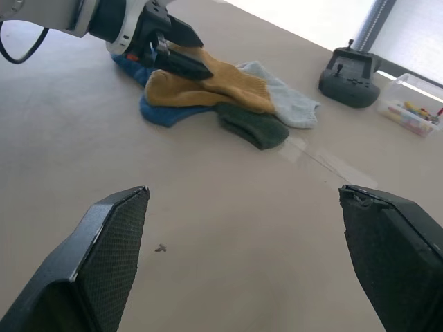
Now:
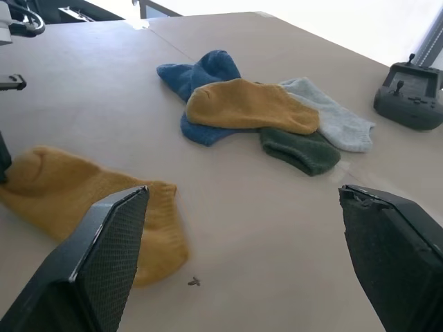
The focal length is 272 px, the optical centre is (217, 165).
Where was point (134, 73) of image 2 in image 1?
[87, 58]
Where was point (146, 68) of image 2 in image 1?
[98, 52]
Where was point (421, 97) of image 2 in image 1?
[358, 79]
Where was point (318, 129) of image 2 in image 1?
[269, 109]
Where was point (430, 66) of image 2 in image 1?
[369, 50]
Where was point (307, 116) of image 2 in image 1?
[261, 96]
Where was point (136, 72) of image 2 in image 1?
[89, 56]
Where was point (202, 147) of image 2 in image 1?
[162, 128]
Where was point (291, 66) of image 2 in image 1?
[243, 51]
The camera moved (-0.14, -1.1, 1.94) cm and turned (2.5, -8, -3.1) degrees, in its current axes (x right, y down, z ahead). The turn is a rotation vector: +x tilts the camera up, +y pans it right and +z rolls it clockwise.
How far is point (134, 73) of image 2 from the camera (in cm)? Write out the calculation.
Same point in image 1: (87, 58)
Lens distortion: small
Without the rotation = (87, 58) rotated by (-2.5, 8, 3.1) degrees = (138, 71)
Parallax in x = 138 - 134 = 4 px, too small to triangulate
Estimated depth ≈ 41.9 cm
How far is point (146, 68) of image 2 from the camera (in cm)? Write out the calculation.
Same point in image 1: (98, 52)
Lens distortion: small
Without the rotation = (98, 52) rotated by (-2.5, 8, 3.1) degrees = (148, 66)
Parallax in x = 148 - 146 = 2 px, too small to triangulate
Estimated depth ≈ 43.8 cm
